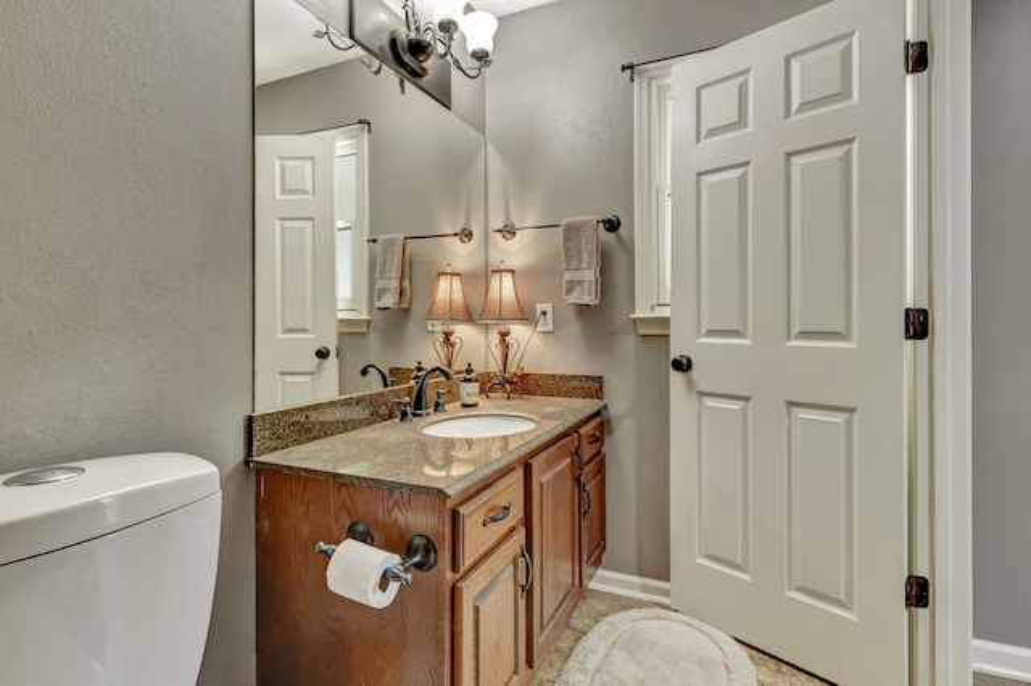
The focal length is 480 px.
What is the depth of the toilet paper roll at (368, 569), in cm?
92.8
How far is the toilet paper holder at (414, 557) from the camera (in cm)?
101.0
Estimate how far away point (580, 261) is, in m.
2.037
